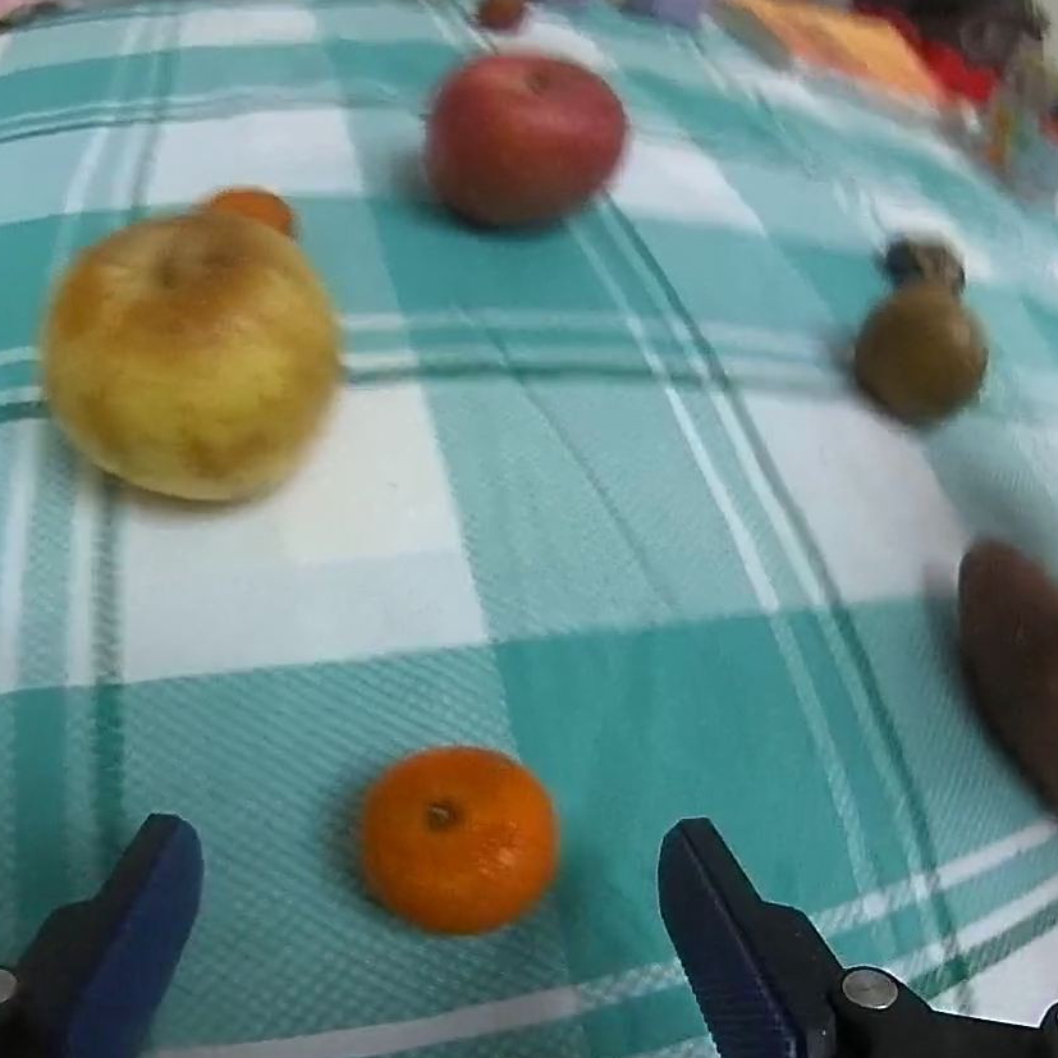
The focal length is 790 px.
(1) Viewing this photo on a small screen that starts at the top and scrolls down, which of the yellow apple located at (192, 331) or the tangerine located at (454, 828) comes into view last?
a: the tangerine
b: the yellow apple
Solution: a
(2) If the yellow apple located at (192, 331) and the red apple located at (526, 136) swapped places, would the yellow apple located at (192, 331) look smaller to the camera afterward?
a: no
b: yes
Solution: b
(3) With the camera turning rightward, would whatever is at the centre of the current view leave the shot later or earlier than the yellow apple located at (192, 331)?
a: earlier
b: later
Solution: b
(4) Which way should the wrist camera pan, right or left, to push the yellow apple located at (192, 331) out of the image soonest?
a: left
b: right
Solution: b
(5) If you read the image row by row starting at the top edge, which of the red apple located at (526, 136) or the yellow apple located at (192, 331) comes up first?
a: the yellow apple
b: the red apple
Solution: b
